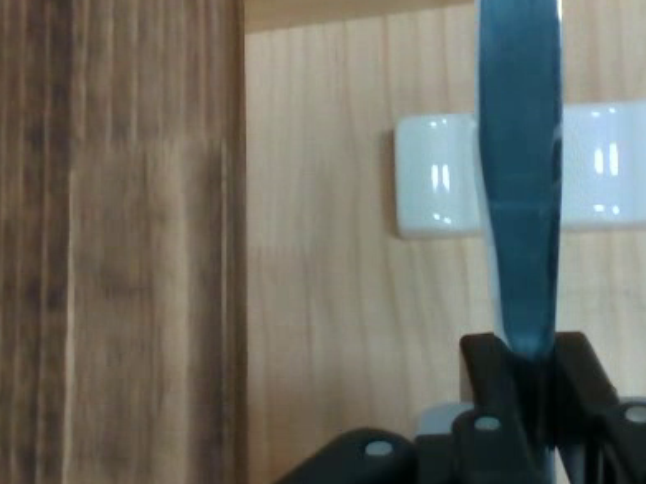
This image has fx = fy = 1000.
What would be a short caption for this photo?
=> Wrist view of a shiny, knife-like object
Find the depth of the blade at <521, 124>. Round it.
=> 18 cm
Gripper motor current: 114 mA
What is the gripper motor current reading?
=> 114 mA
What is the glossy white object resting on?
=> a light wooden surface
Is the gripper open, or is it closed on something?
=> closed on something
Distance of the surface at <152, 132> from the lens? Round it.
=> 30 cm
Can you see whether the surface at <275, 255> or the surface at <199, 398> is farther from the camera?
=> The surface at <275, 255>
